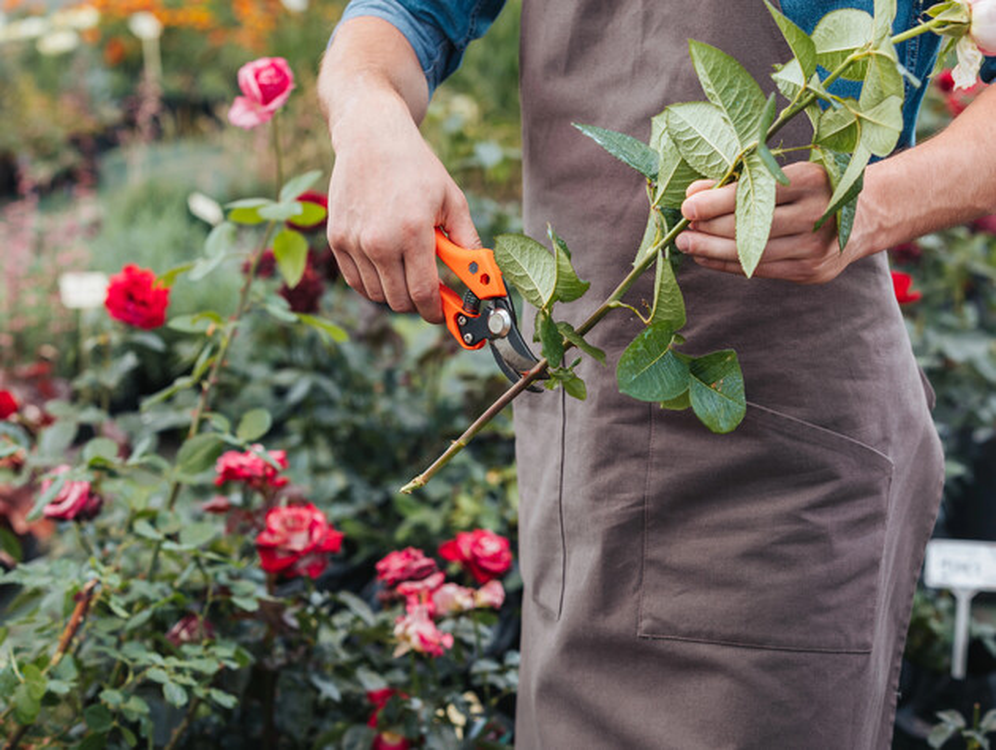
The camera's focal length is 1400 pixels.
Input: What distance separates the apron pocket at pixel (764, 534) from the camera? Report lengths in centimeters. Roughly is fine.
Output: 102 cm, roughly.
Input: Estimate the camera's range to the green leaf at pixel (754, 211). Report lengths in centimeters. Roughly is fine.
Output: Its depth is about 82 cm.
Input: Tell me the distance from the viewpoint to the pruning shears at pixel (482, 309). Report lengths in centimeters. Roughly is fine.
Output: Maybe 99 cm.
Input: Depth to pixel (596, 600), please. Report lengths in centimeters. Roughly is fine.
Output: Its depth is about 106 cm.
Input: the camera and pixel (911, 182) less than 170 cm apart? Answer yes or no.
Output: yes
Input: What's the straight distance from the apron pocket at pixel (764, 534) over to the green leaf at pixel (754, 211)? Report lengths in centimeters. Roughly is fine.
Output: The distance is about 30 cm.
